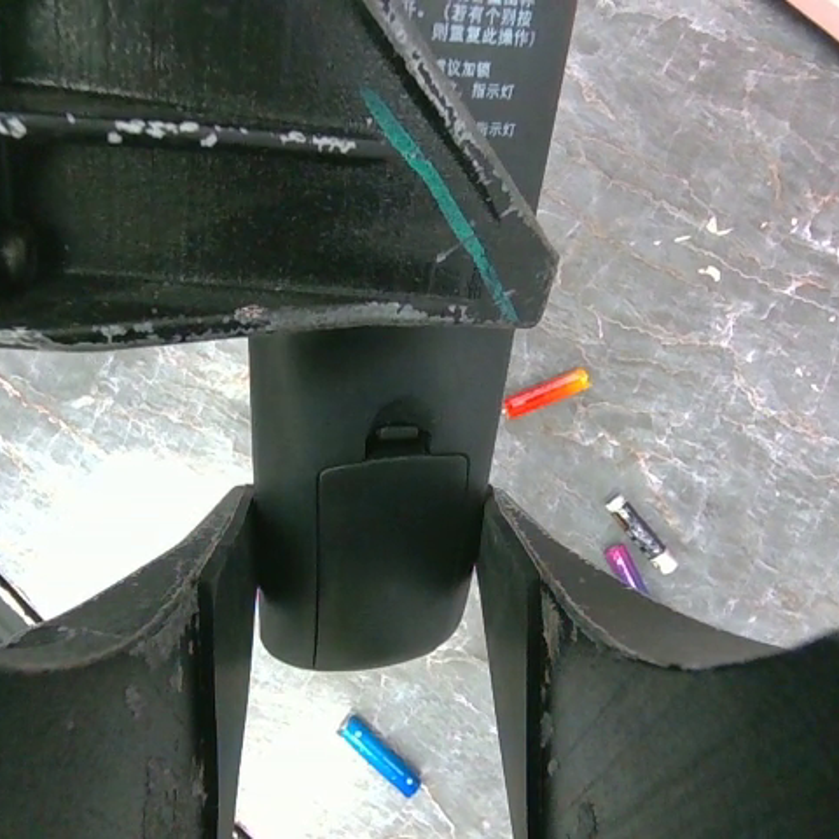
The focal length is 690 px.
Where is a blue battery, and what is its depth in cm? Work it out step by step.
Pixel: (380, 755)
Edges: (344, 720), (417, 790)
Size in the image = sqrt((417 - 344)^2 + (790 - 720)^2) = 101 px
Actual size ≈ 4.4 cm
Distance = focal length * actual size / size in the image = 690 * 4.4 / 101 = 30.1 cm
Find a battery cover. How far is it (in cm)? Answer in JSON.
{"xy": [387, 568], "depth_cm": 12.9}
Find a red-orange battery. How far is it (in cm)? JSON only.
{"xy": [547, 392], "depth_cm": 32.5}
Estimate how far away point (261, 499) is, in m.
0.128
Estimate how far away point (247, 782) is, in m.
0.312
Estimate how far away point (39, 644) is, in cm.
7.1
